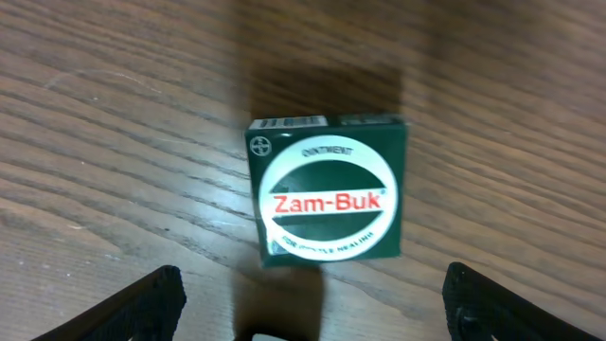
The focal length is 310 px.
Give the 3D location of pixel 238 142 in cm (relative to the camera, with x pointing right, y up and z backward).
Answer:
(-3.2, 1.4, -14.6)

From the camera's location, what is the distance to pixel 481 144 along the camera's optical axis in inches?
5.83

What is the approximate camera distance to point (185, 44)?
132 mm

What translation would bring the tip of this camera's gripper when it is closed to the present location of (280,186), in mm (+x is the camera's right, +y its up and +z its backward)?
(-9, 28, -27)

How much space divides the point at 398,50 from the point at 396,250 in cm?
8.7

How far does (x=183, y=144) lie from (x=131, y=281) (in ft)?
0.290

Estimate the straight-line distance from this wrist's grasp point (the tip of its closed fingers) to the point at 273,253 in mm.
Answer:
40

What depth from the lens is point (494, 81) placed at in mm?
138

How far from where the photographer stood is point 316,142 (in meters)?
0.117

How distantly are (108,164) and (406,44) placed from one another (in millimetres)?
150

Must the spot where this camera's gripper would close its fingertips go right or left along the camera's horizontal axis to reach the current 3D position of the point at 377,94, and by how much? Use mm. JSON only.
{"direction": "right", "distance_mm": 33}

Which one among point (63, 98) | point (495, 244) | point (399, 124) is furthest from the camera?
point (495, 244)

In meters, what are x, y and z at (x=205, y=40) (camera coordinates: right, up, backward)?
(-0.043, 0.056, -0.132)

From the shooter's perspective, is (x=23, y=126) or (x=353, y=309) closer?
(x=23, y=126)

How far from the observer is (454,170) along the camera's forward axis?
15.2 cm

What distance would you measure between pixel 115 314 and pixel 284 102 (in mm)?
101

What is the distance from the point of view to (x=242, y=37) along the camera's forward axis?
131 mm

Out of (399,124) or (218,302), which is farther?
(218,302)

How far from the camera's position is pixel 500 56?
134 millimetres

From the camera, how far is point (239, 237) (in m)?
0.162

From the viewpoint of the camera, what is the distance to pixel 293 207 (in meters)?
0.125

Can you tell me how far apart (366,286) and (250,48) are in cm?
13.9

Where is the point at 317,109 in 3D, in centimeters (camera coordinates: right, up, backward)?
(0.6, 2.8, -14.0)

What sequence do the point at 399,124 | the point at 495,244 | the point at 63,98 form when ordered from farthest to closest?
the point at 495,244, the point at 63,98, the point at 399,124

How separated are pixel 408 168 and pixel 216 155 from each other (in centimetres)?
9.4

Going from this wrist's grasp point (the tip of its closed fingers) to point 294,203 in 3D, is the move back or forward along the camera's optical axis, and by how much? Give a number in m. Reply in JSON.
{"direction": "forward", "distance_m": 0.030}
